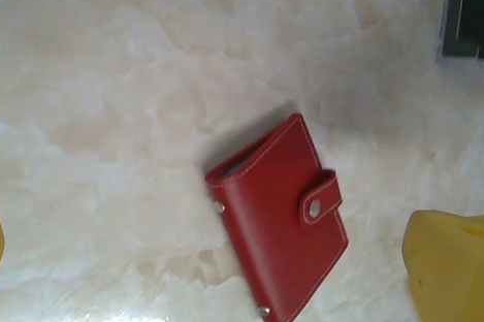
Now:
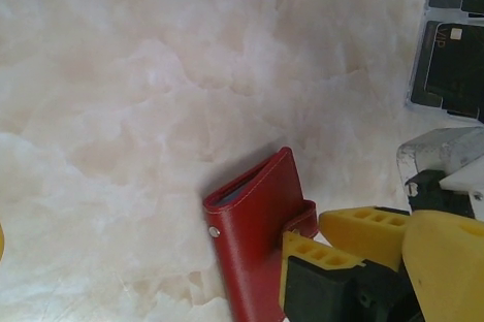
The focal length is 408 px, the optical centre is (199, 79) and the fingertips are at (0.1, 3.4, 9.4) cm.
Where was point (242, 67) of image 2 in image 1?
[235, 30]
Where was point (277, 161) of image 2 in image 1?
[284, 130]
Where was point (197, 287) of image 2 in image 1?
[210, 266]
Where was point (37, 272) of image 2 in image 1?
[28, 257]
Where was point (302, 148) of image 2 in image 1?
[317, 112]
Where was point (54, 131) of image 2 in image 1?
[29, 110]
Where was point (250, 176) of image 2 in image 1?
[255, 148]
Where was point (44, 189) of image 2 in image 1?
[25, 171]
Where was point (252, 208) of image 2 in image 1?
[261, 181]
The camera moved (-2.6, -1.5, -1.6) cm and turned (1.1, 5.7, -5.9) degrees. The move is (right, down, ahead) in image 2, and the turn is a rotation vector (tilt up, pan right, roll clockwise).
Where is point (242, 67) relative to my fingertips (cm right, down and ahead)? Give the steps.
Match in image 1: (235, 30)
Lens distortion: small
Corrected for the turn = (235, 30) rotated by (-1.1, -5.7, 5.9) degrees = (199, 40)
Parallax in x = 199 − 242 = -43 px
Pixels from centre = 199 − 199 = 0 px
Depth = (focal length × move right − pixels from centre × move ahead) / parallax = (408 × (-2.6) − 0 × (-1.6)) / (-43) = (-1060.8 − 0) / (-43) = -1060.8 / (-43) = 24.7 cm
Right of the camera = (x − centre x) × depth / focal length = (242 − 199) × 24.7 / 408 = 2.6 cm
Down from the camera = (y − centre y) × depth / focal length = (67 − 79) × 24.7 / 408 = -0.7 cm
Offset = (right, down, depth) − fingertips = (2.6, -0.7, 24.7) − (0.1, 3.4, 9.4) = (2.5, -4.1, 15.3) cm
Between the fingers? no
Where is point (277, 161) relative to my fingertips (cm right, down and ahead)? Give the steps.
Match in image 1: (284, 130)
Lens distortion: small
Corrected for the turn = (284, 130) rotated by (-1.1, -5.7, 5.9) degrees = (237, 143)
Parallax in x = 237 − 277 = -40 px
Pixels from centre = 237 − 199 = 38 px
Depth = (focal length × move right − pixels from centre × move ahead) / parallax = (408 × (-2.6) − 38 × (-1.6)) / (-40) = (-1060.8 − (-60.8)) / (-40) = -1000 / (-40) = 25.0 cm
Right of the camera = (x − centre x) × depth / focal length = (277 − 199) × 25.0 / 408 = 4.8 cm
Down from the camera = (y − centre y) × depth / focal length = (161 − 79) × 25.0 / 408 = 5.0 cm
Offset = (right, down, depth) − fingertips = (4.8, 5.0, 25.0) − (0.1, 3.4, 9.4) = (4.7, 1.6, 15.6) cm
Between the fingers? no
